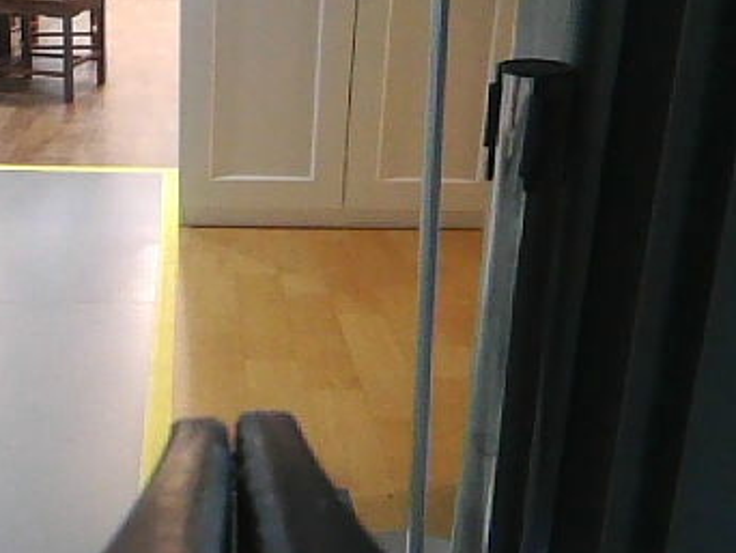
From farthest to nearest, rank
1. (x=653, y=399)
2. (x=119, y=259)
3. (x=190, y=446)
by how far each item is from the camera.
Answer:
(x=119, y=259) → (x=653, y=399) → (x=190, y=446)

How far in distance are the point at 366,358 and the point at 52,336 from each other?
2.360 ft

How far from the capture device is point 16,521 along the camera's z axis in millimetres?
1729

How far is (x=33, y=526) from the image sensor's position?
172.1cm

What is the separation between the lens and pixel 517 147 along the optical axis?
2.981 feet

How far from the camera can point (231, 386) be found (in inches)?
87.94

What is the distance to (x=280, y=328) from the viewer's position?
2531 mm

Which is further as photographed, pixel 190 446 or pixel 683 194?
pixel 683 194

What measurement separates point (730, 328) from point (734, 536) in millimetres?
67

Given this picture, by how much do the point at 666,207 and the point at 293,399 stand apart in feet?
6.174

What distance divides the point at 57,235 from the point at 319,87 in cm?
89.2

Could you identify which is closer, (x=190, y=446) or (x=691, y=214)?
(x=190, y=446)

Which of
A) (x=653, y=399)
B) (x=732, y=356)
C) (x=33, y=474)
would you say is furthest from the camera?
(x=33, y=474)

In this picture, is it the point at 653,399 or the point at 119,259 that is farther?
the point at 119,259

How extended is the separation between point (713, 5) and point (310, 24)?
111.42 inches

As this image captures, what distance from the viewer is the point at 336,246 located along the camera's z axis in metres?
3.095

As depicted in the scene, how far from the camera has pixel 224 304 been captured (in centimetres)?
263.1

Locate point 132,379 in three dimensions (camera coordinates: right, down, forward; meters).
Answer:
(-0.497, 0.221, 2.226)

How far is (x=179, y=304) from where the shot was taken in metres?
2.608

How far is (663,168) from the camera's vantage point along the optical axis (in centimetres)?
36.2

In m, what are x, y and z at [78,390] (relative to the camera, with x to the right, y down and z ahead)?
(-0.594, 0.237, 2.155)

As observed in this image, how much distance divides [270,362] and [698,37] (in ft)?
6.724

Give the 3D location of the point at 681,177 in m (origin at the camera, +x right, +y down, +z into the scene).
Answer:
(0.098, -0.032, 0.353)
